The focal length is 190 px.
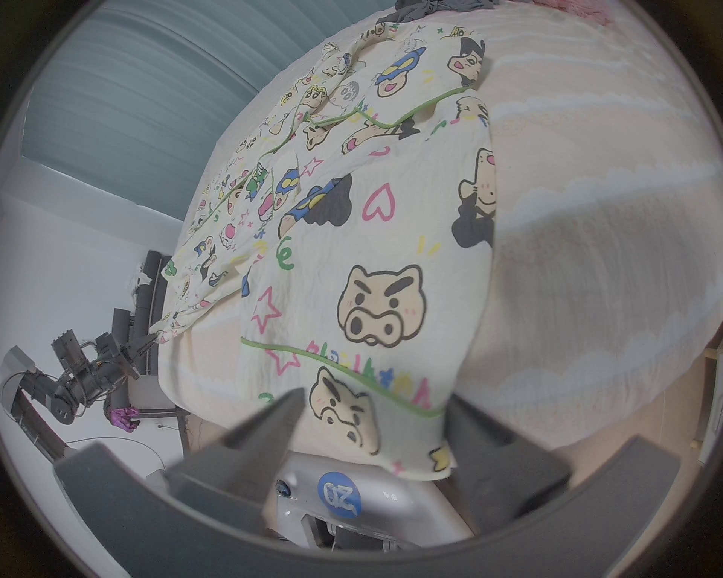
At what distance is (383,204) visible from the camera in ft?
0.313

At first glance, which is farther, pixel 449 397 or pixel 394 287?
pixel 394 287

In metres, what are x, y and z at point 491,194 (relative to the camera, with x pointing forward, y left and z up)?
(0.075, -0.061, 0.044)

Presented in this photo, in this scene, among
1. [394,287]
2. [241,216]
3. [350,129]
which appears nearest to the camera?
[394,287]

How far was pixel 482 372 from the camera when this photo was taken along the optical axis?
68 mm

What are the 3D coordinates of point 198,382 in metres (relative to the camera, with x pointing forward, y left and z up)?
(0.204, 0.226, -0.129)

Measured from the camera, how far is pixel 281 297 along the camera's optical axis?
0.120 m

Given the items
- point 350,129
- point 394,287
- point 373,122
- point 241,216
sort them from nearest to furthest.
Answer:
point 394,287
point 373,122
point 350,129
point 241,216

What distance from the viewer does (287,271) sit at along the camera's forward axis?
0.385ft

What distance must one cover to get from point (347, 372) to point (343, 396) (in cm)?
1.4

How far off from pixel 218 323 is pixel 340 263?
0.177 metres

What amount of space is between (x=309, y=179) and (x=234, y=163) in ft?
1.078

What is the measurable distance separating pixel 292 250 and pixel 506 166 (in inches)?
5.10

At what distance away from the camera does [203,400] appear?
7.61 inches

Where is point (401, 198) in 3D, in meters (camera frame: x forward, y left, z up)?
(0.092, -0.021, 0.045)

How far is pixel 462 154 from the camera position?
80mm

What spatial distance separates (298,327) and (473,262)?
0.104 m

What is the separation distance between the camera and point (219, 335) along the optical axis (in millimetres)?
180

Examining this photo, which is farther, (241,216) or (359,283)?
(241,216)

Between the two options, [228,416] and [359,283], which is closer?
[359,283]

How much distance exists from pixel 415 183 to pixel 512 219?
0.050 meters

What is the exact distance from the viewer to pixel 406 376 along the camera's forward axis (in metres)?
0.081

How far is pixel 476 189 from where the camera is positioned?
77 mm
